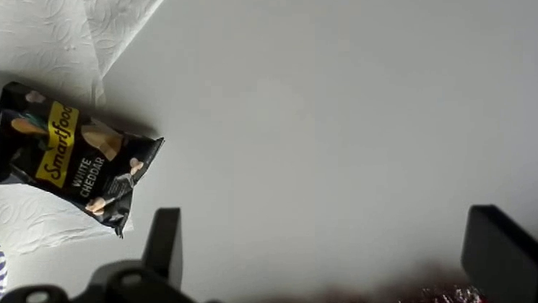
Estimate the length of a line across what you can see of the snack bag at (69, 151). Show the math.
Actual span ≈ 9.1 cm
Edge pixels: (53, 194), (84, 112)
Span in the image = √((84 − 53)² + (194 − 112)²) = 88 px
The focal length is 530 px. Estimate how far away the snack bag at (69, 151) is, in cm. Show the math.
Distance from the camera = focal length × actual span ÷ span in the image = 530 × 9.1 ÷ 88 = 54.8 cm
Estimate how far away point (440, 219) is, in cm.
67.0
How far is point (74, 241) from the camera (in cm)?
61.2
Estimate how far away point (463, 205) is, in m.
0.672
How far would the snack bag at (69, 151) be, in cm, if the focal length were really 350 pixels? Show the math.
Distance from the camera = focal length × actual span ÷ span in the image = 350 × 9.1 ÷ 88 = 36.2 cm
